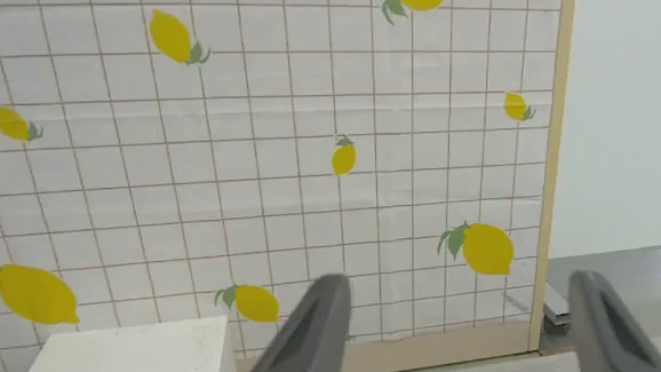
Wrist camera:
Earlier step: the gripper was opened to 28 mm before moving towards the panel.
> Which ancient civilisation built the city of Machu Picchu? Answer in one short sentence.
Machu Picchu was built by the Inca.
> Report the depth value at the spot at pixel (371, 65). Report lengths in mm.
714 millimeters
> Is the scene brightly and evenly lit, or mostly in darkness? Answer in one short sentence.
The scene is brightly and fairly evenly lit.
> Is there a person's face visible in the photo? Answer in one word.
No
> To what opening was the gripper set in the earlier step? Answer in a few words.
It was set to 28 mm.
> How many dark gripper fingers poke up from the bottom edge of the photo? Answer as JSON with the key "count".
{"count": 2}
